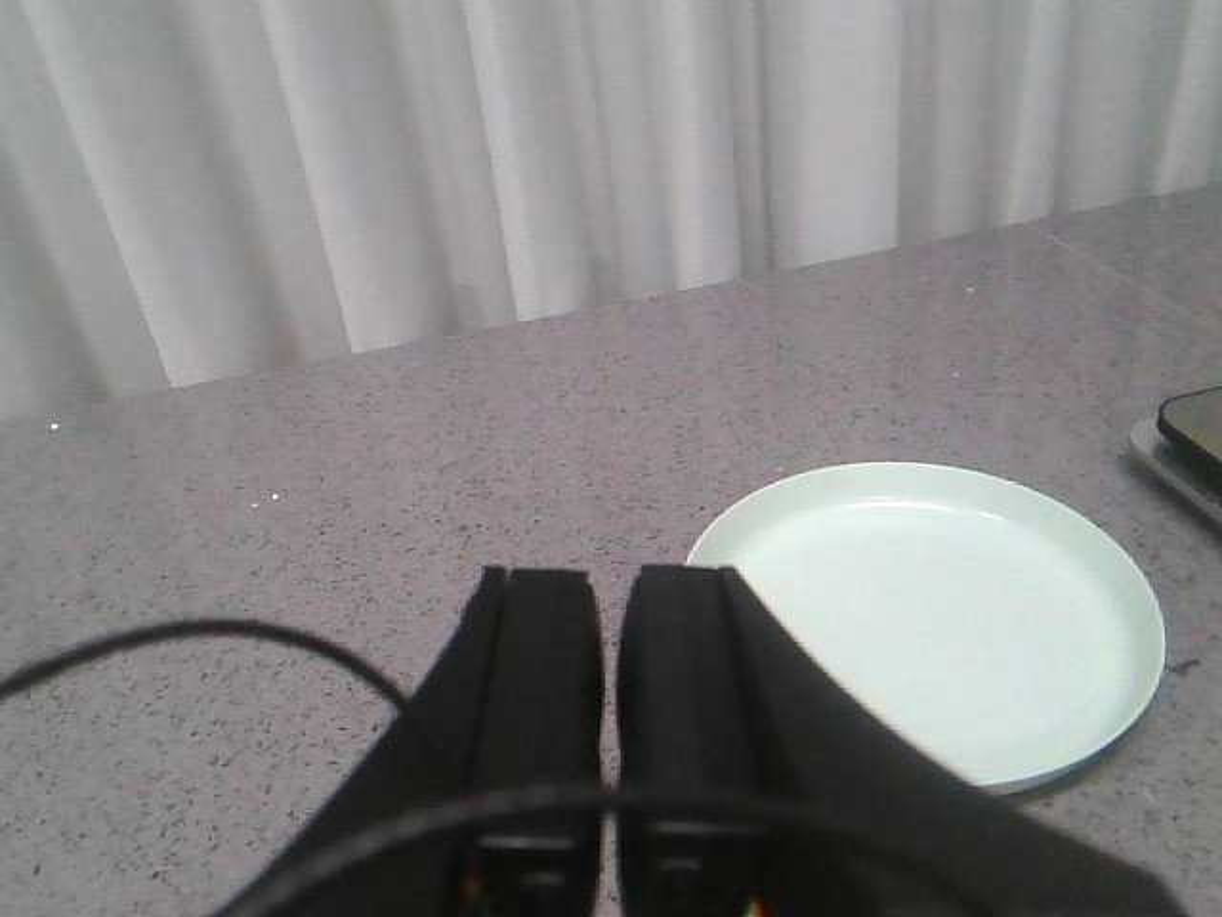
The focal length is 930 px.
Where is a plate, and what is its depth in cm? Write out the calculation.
Pixel: (978, 612)
Edge pixels: (805, 474), (1121, 730)
Size in pixels = √((1121 - 805)² + (730 - 474)²) = 407 px
Physical size ≈ 17.4 cm
Depth = focal length × physical size / size in pixels = 930 × 17.4 / 407 = 39.8 cm
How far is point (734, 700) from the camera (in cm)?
8.9
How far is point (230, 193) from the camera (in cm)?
66.9
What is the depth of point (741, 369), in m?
0.60
